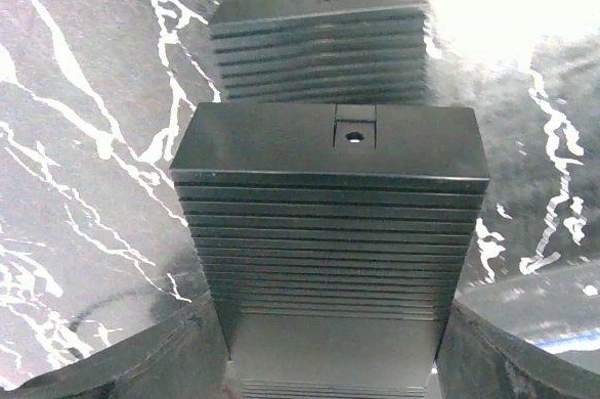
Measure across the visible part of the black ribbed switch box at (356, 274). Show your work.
Real size ≈ 6.3 cm
Endpoints: (204, 271), (458, 277)
Size in pixels = √((458 − 204)² + (277 − 271)²) = 254 px
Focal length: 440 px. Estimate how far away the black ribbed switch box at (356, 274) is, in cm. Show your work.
Distance = focal length × real size ÷ size in pixels = 440 × 6.3 ÷ 254 = 10.9 cm
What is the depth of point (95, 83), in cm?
17.0
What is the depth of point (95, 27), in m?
0.156
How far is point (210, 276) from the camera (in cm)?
11.3
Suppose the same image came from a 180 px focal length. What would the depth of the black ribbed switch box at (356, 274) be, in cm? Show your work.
Distance = focal length × real size ÷ size in pixels = 180 × 6.3 ÷ 254 = 4.5 cm
